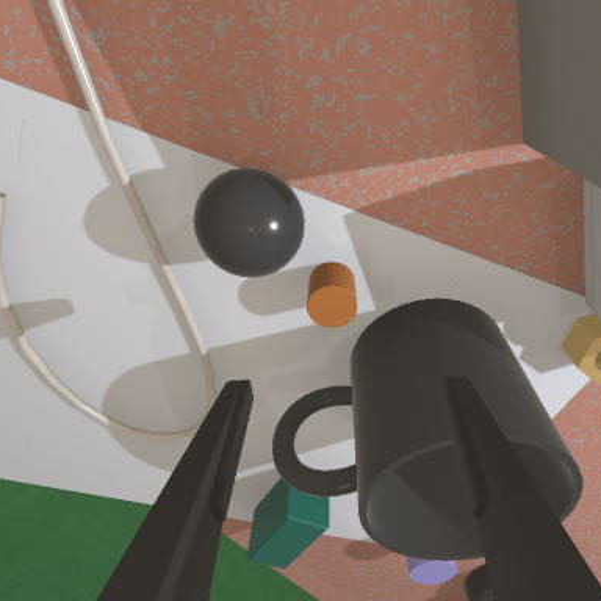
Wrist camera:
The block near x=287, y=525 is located 17.5 cm from the end effector's fingertips.
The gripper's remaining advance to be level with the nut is 7.3 cm.
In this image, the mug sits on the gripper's right.
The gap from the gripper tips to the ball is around 6.3 cm.
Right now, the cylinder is 6.8 cm from the gripper tips.
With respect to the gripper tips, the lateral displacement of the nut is 11.7 cm to the right.
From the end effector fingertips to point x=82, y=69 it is 13.7 cm.
